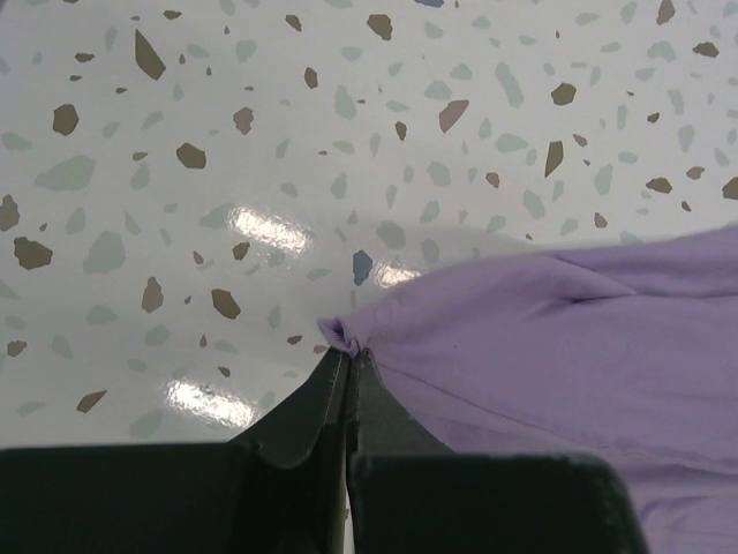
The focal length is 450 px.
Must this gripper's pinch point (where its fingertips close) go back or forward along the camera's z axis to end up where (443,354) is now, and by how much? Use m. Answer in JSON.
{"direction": "forward", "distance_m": 0.127}

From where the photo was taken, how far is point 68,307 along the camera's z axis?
0.258 m

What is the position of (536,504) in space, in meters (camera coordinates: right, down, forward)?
(0.011, 0.016, 0.031)

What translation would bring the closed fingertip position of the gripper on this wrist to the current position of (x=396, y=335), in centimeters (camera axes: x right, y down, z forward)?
(2.0, 0.9, 12.5)

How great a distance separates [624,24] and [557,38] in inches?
2.04

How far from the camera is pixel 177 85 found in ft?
0.897

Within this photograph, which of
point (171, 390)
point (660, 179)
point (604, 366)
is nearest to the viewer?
point (171, 390)

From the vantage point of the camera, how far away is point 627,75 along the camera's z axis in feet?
1.012

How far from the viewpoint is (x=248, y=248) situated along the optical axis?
27.2cm

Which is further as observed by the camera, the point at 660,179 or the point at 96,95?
the point at 660,179

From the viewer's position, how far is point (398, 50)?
291mm

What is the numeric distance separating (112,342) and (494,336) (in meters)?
0.227

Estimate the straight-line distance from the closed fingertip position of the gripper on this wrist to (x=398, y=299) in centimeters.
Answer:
13.1

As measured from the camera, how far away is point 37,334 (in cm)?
25.6

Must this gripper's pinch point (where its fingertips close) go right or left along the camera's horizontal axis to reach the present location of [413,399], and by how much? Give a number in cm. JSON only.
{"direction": "right", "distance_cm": 3.1}

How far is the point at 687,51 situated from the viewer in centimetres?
31.5

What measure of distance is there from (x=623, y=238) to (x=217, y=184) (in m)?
0.266

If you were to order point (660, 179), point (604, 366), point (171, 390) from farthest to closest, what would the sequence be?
point (660, 179), point (604, 366), point (171, 390)

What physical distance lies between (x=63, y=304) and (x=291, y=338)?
0.434 feet

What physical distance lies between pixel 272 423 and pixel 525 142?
0.886ft

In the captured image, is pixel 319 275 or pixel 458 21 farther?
pixel 458 21

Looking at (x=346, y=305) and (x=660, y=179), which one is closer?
(x=346, y=305)

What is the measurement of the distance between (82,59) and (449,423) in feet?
1.029

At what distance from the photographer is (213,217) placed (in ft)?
0.889

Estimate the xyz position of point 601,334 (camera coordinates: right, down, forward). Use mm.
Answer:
(142, 34, 282)

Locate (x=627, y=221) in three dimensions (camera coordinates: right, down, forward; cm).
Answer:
(17.0, -4.0, 30.2)

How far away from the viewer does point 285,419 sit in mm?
86
